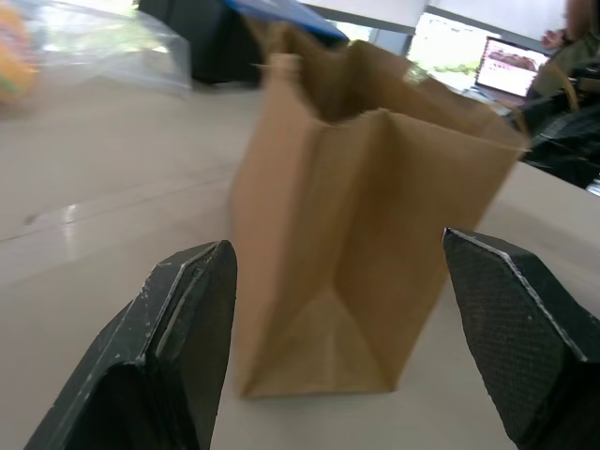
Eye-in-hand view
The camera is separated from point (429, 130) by 15.7cm.
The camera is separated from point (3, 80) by 33.0cm.
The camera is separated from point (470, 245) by 8.6cm.
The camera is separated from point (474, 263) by 8.4cm.
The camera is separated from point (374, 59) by 27.4cm.
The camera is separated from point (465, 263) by 8.9cm.
